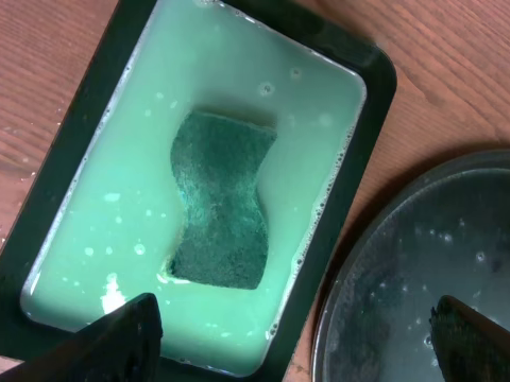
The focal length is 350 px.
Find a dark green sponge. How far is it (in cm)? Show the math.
Position in the image: (222, 144)
Edges: (212, 285), (225, 118)
Apparent span = √((225 − 212)² + (285 − 118)²) = 168 px
True span ≈ 11.2 cm
Distance = focal length × true span / apparent span = 350 × 11.2 / 168 = 23.3 cm
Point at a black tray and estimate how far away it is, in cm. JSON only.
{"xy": [19, 339], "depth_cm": 20.8}
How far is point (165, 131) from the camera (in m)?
0.246
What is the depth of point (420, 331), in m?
0.304
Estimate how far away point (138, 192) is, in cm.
24.2
